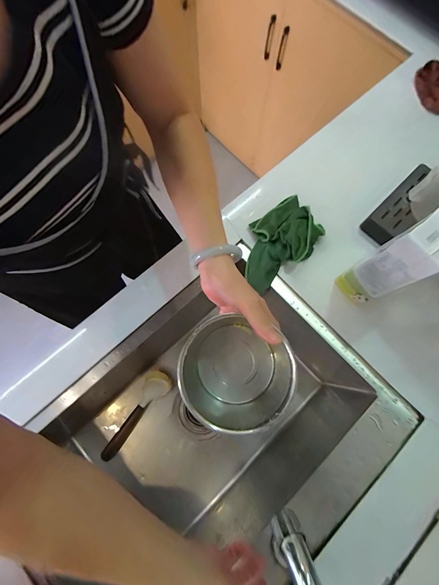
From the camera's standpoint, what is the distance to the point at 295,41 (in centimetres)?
88.0

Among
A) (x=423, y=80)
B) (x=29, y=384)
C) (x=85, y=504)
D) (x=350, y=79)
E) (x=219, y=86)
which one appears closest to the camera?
(x=85, y=504)

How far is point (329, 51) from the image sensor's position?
82.1 centimetres

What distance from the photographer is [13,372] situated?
378mm

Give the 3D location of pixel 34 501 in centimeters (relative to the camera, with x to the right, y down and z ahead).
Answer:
(-15.0, 16.9, 20.8)

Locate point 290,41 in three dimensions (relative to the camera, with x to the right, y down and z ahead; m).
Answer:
(0.247, -0.870, 0.887)

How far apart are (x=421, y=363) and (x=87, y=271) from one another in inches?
25.48

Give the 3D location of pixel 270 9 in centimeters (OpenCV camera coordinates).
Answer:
(17.1, -95.9, 86.9)

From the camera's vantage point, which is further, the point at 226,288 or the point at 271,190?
the point at 271,190

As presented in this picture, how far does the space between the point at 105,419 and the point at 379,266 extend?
0.656 meters

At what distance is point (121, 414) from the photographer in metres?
0.628

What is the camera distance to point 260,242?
0.492 meters

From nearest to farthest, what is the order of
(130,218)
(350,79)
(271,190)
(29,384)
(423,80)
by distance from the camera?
(29,384), (130,218), (423,80), (350,79), (271,190)

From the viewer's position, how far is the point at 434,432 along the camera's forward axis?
43.8cm

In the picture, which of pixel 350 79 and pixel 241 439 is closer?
pixel 241 439

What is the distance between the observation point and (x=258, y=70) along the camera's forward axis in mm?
1067

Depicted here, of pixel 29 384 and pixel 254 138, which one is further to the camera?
pixel 254 138

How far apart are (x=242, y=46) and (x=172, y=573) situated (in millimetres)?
1501

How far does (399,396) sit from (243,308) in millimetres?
361

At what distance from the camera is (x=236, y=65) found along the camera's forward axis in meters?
1.118

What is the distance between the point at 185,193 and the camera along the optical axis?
0.332 metres

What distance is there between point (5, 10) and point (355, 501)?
64.7 centimetres

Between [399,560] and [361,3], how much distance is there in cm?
126.4
